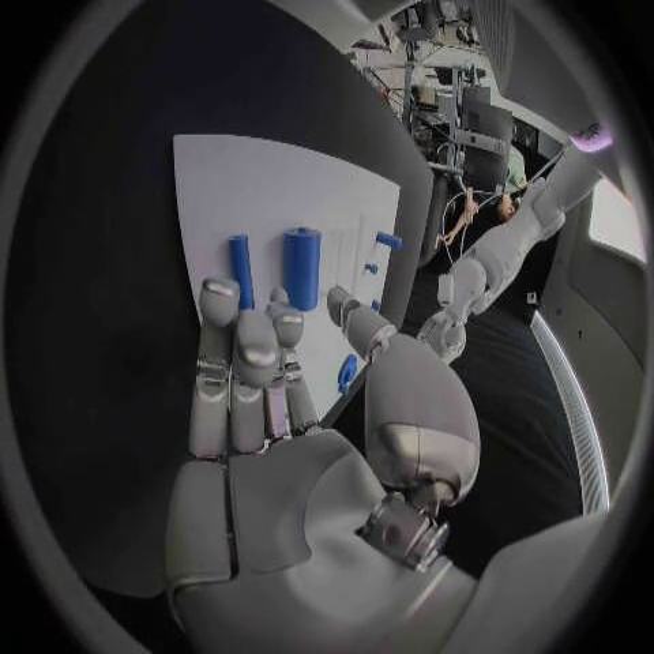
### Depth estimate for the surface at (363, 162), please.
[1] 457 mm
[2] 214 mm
2

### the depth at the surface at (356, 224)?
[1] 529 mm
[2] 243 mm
2

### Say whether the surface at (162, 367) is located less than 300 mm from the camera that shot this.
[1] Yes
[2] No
1

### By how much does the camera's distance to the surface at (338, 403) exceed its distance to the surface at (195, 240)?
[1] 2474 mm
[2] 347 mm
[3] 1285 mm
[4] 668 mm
2

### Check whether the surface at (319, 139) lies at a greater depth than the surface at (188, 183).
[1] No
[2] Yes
2

